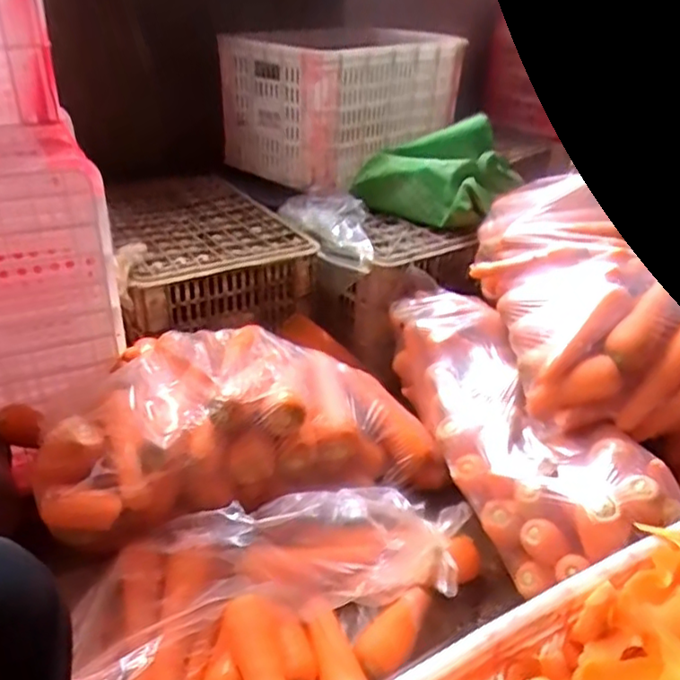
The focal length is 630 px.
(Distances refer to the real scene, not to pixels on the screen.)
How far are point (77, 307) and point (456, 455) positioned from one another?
1.728ft

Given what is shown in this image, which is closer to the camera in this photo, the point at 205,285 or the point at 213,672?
the point at 213,672

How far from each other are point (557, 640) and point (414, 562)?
25.2cm

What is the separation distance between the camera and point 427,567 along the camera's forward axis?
759mm

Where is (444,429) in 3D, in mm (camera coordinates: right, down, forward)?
(142, 122, 858)

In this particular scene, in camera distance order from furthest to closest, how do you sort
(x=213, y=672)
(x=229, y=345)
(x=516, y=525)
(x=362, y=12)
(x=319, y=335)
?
(x=362, y=12) > (x=319, y=335) > (x=229, y=345) > (x=516, y=525) > (x=213, y=672)

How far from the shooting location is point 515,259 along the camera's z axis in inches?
36.15

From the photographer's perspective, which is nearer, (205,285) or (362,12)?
(205,285)

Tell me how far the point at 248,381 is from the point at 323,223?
1.178 feet

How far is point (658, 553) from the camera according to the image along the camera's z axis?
0.532m

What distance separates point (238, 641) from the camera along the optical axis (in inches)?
26.36

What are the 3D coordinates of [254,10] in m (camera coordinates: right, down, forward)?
(-0.148, -0.571, 1.092)

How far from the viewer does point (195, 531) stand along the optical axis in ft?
2.359

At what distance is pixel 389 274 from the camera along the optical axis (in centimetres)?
101.2

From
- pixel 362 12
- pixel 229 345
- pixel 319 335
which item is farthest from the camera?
pixel 362 12

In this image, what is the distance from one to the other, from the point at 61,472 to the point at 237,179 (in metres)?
0.735

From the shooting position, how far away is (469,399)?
2.845 ft

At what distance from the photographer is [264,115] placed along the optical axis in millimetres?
1171

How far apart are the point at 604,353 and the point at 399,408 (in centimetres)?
31.0

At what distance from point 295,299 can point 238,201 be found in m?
0.218

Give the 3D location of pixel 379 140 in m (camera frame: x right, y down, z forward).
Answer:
(0.074, -0.381, 1.201)

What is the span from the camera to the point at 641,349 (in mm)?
793
